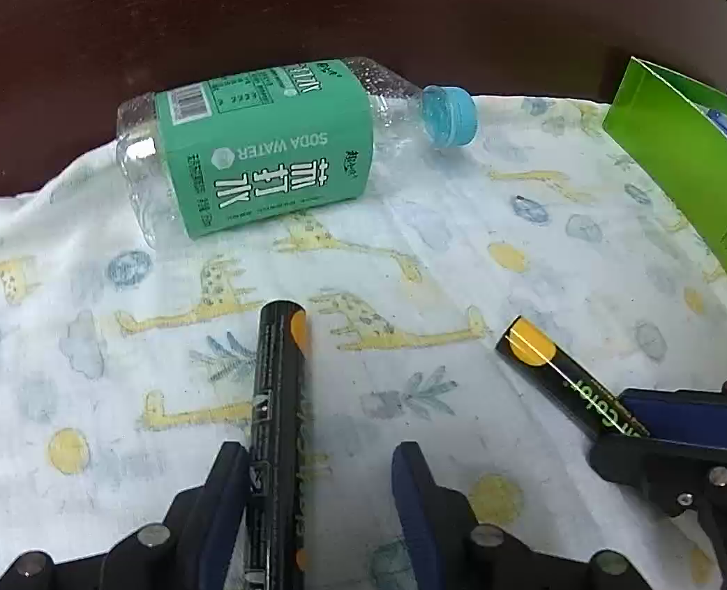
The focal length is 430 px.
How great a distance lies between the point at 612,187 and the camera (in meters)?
0.226

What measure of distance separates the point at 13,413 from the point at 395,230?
0.166 metres

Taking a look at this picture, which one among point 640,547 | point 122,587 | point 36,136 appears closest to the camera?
point 122,587

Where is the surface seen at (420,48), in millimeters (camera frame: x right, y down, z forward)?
(31, -125, 190)

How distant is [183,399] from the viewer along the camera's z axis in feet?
0.405

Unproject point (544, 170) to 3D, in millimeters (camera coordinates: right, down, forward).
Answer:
(103, -72, 221)

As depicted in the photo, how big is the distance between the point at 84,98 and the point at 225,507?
0.548 ft

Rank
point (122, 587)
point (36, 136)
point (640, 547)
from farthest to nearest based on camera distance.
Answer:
point (36, 136) > point (640, 547) > point (122, 587)

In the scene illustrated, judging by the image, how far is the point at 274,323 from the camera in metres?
0.133

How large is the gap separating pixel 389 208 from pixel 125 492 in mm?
147

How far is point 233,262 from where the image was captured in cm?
15.9

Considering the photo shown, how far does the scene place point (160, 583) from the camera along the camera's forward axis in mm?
58

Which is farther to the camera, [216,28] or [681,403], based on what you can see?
[216,28]

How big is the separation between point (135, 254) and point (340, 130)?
0.095 m

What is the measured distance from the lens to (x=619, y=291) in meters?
0.172

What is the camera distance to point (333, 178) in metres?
0.160

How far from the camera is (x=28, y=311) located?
0.448 ft

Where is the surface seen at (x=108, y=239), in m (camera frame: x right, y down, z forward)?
(-0.107, -0.027, 0.158)

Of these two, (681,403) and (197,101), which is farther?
(197,101)

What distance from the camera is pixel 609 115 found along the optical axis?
0.265 metres

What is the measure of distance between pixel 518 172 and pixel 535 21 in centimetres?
9.6

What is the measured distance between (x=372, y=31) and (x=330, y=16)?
0.073 ft

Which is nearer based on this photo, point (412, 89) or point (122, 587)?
point (122, 587)
